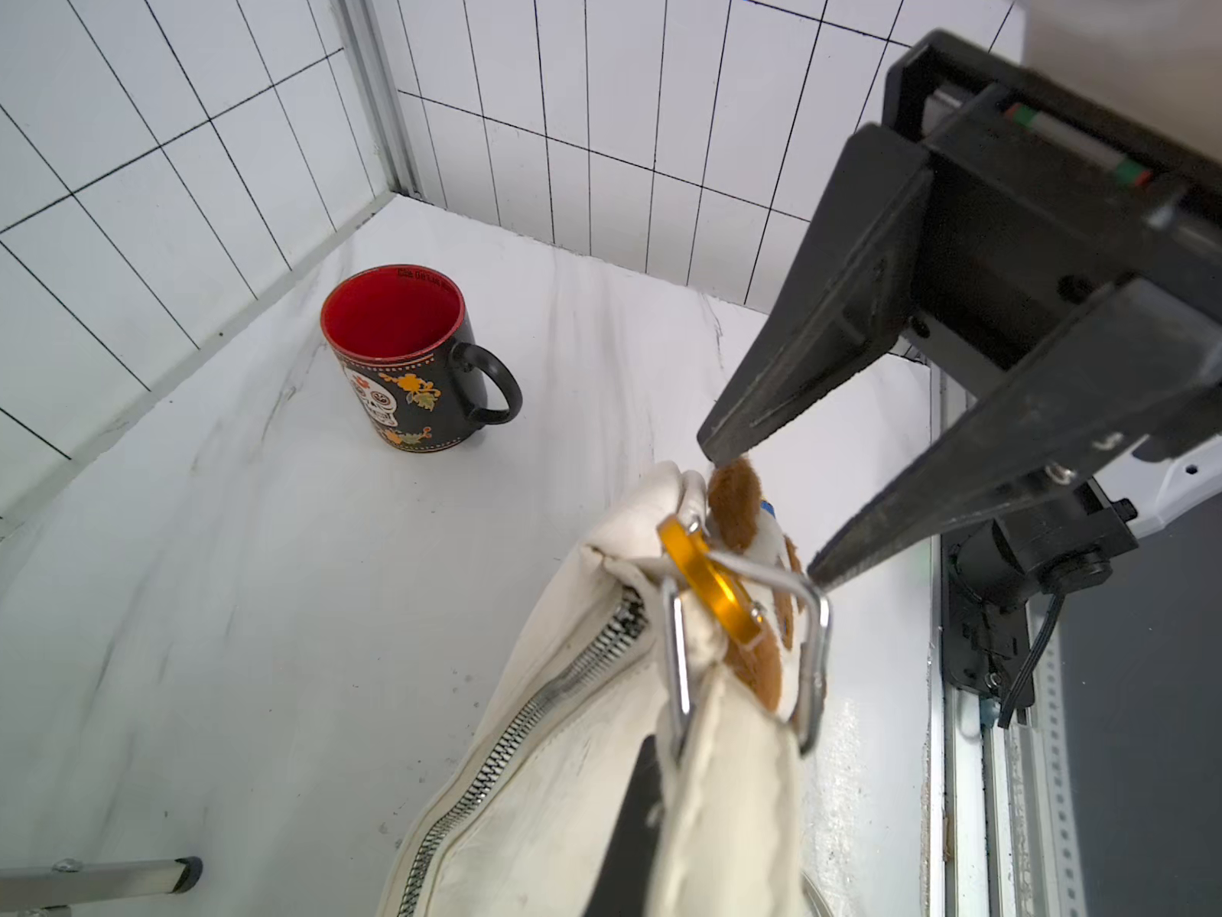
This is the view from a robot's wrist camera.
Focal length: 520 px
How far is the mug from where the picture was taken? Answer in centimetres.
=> 42.7 cm
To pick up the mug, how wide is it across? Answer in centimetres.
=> 9.9 cm
